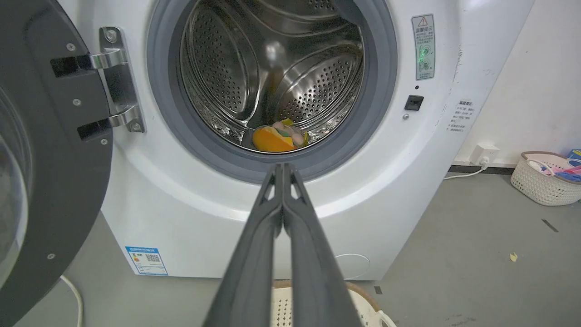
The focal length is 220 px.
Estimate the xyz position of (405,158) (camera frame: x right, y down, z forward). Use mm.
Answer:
(195, -24, 379)

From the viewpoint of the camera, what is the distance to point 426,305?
57.1 centimetres

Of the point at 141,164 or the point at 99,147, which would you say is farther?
the point at 141,164

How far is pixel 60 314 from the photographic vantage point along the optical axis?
1.529 feet

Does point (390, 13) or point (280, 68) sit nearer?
point (390, 13)

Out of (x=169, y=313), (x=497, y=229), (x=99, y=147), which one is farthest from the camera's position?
(x=497, y=229)

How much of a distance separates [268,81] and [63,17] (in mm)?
500

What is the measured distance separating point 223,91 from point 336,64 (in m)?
0.348

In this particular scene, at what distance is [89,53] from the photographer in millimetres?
253

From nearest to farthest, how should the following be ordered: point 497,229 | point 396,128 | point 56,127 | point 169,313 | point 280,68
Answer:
point 56,127
point 396,128
point 169,313
point 280,68
point 497,229

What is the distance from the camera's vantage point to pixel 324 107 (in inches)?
26.99

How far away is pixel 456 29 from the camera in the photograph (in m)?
0.270

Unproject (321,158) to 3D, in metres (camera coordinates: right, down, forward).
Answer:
(0.054, -0.026, 0.402)

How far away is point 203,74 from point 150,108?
37.8 centimetres

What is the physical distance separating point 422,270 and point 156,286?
0.742 m

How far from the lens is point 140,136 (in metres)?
0.357

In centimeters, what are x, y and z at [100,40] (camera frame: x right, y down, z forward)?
(-24.8, -17.2, 27.5)

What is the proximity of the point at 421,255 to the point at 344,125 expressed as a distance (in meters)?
0.557

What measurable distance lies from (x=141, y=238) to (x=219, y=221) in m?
0.186

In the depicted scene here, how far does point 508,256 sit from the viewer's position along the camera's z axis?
722 mm

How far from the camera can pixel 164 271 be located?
1.754ft

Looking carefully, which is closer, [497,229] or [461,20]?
[461,20]

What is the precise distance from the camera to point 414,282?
62.2cm
